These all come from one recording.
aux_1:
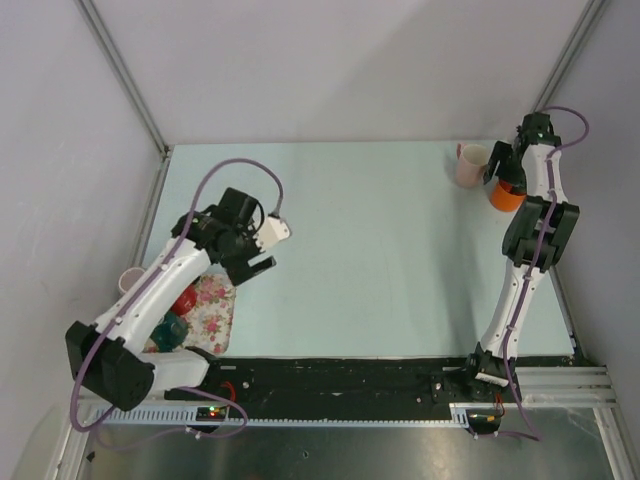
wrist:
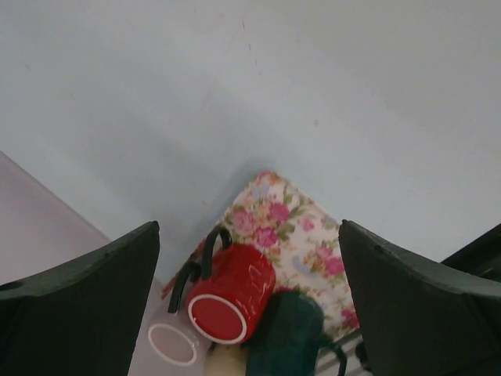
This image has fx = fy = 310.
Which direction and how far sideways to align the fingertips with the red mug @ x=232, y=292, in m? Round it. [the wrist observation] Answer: 0.02 left
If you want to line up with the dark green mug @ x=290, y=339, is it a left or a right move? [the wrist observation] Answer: right
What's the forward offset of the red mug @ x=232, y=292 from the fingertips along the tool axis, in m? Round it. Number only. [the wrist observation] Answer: 0.04
